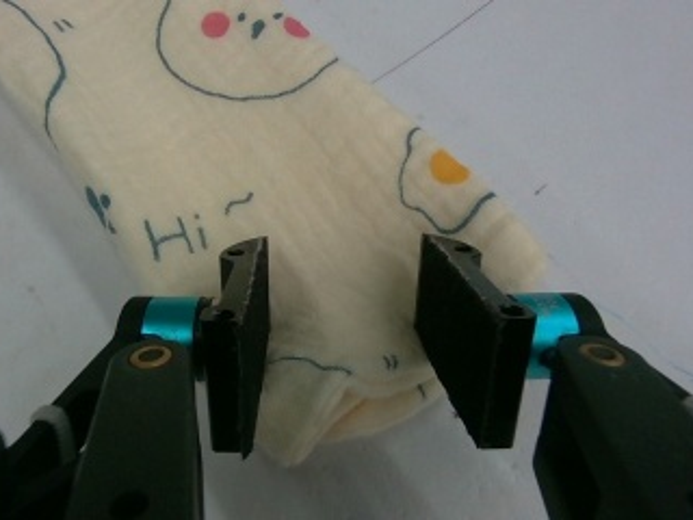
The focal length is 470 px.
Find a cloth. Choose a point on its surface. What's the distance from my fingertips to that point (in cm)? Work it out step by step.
Where the fingertips would meet: pixel (333, 287), depth ≈ 11.2 cm
Cloth: pixel (228, 139), depth ≈ 11.9 cm
Forward = object depth − fingertip depth = 11.9 − 11.2 = 0.7 cm
Right of the fingertips ≈ -2.6 cm
Down from the fingertips ≈ -3.7 cm
Distance = √(forward² + right² + down²) = √(0.7² + (-2.6)² + (-3.7)²) = 4.6 cm
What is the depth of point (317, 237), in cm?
10.5
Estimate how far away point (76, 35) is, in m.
0.137
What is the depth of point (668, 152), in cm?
12.8
